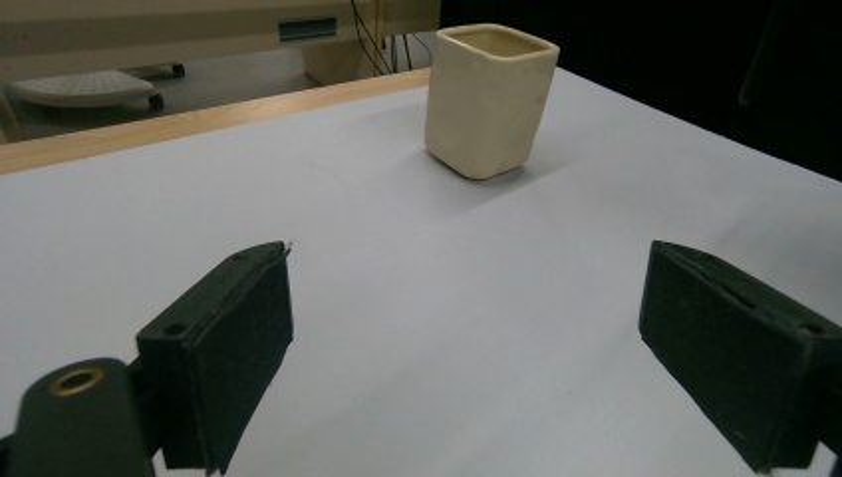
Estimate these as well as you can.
Estimate the physical length of the cup at (493,68) from the picture. Give it in centimeters.
Answer: 13.6 cm.
